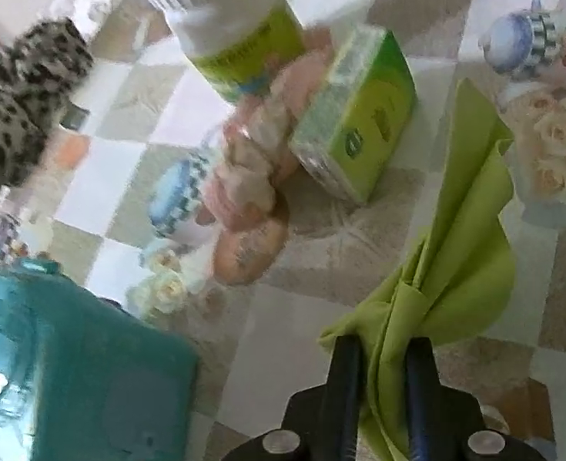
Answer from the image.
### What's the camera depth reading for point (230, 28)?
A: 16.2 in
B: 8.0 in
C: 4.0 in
B: 8.0 in

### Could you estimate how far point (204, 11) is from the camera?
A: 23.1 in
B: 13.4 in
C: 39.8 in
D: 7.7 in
D: 7.7 in

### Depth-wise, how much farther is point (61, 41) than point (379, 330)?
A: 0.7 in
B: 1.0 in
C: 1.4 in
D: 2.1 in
D: 2.1 in

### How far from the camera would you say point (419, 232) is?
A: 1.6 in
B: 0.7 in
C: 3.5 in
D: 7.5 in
D: 7.5 in

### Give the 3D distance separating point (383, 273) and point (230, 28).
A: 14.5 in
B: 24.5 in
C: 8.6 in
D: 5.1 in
D: 5.1 in

